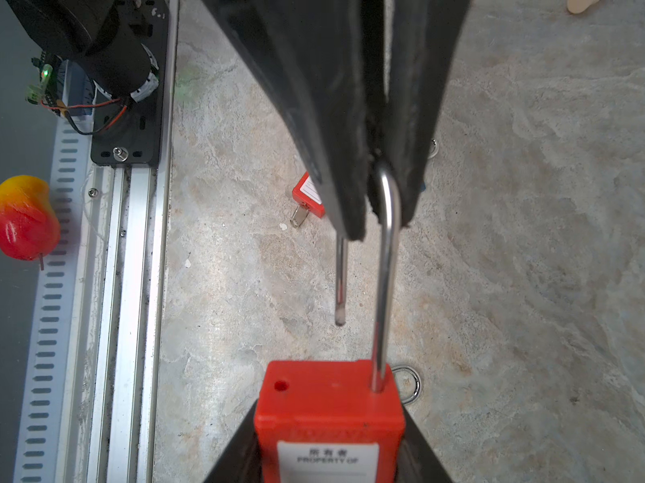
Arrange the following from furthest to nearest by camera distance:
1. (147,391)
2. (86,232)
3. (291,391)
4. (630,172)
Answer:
(630,172) → (86,232) → (147,391) → (291,391)

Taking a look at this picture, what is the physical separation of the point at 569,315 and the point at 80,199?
548 millimetres

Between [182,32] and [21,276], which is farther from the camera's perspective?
[182,32]

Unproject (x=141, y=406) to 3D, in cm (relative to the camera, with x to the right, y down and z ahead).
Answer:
(-18.9, 16.1, 27.1)

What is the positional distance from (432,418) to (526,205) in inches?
9.60

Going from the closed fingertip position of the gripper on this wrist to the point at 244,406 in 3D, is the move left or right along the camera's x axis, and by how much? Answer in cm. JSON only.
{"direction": "left", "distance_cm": 7.8}

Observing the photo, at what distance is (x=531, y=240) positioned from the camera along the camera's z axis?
30.6cm

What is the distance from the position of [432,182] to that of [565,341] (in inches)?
8.35

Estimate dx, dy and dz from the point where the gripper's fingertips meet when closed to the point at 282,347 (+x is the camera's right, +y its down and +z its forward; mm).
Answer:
(-40, 49, 189)

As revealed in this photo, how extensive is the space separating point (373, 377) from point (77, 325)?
0.345 metres

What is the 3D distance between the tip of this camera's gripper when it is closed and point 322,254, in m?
0.213

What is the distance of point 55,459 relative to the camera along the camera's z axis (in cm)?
25.2

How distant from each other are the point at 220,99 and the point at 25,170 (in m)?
0.229

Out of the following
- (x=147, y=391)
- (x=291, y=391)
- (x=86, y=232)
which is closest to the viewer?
(x=291, y=391)

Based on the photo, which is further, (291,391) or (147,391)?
(147,391)

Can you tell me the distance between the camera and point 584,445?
0.873ft

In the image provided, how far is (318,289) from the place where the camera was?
0.958 feet

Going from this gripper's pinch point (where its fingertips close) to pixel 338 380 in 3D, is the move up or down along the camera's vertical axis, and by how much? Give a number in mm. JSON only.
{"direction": "up", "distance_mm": 21}

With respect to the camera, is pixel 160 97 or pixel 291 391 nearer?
pixel 291 391

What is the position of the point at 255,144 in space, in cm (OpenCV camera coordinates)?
(-7.9, -10.4, 32.4)

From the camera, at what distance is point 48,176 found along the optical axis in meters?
0.308

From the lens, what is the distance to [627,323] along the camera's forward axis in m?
0.290

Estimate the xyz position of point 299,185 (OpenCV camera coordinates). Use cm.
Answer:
(-2.5, -5.4, 29.3)

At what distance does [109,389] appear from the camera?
0.892 feet

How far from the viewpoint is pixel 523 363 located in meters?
0.281

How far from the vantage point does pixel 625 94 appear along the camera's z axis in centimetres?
34.3

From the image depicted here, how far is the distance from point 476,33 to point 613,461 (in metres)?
0.469
